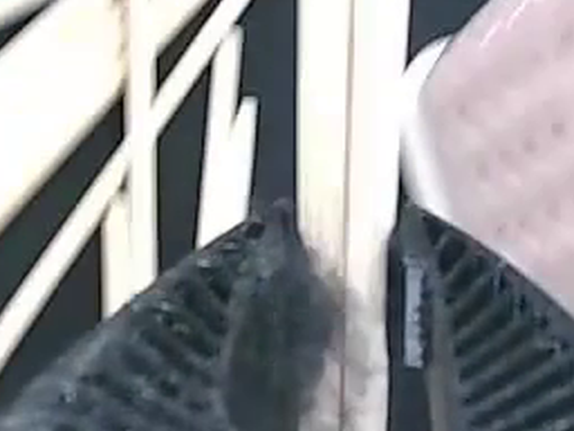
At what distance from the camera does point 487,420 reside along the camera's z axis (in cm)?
9.4

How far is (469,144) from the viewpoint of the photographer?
0.256 meters

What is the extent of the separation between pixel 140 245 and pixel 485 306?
17.0cm

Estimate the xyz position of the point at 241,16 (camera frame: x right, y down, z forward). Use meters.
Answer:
(-0.013, -0.055, 0.282)

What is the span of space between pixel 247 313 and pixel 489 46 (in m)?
0.145

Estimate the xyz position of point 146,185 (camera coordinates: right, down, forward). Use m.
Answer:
(-0.036, -0.008, 0.272)

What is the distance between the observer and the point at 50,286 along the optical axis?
0.263 m

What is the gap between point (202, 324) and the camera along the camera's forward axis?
0.357 feet

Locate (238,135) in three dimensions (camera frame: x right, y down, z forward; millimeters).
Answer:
(-13, -21, 277)

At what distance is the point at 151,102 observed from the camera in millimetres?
274

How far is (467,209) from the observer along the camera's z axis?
0.266 meters

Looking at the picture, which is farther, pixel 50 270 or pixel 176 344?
pixel 50 270

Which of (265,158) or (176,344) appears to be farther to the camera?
(265,158)

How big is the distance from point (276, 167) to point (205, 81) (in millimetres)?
30

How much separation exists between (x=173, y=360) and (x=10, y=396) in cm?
16.5

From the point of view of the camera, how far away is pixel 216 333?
10.8cm

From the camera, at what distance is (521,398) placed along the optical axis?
0.096 m

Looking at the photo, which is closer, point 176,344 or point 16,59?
point 176,344

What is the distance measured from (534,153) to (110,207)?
0.363 feet

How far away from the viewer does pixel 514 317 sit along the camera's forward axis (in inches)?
4.17
